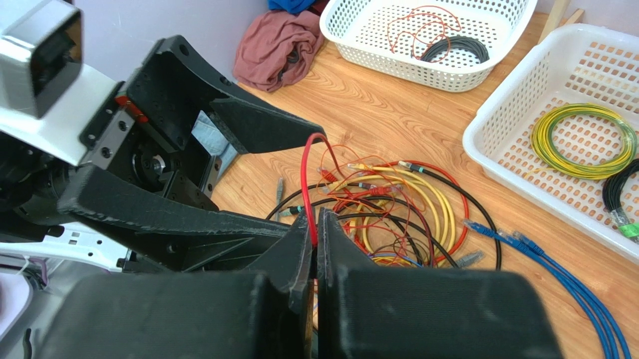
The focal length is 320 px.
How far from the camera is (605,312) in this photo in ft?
1.288

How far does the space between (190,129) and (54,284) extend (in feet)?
2.258

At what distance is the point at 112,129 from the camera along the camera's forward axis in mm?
170

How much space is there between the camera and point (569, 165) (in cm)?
45.9

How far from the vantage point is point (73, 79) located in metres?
0.160

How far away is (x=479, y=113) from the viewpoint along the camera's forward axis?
1.450 ft

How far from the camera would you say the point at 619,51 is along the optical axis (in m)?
0.435

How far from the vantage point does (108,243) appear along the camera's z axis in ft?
1.458

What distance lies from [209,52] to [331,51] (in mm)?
278

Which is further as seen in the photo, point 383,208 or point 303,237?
point 383,208

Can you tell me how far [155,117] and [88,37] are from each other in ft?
1.701

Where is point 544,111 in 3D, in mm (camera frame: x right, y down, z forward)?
(372, -109, 517)

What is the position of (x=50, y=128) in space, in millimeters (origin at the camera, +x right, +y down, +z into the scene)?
(-125, -24, 151)

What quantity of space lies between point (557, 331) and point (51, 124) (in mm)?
545

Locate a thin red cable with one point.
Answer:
[305,188]

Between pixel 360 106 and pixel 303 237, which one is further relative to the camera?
pixel 360 106

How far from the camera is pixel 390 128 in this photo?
23.32 inches
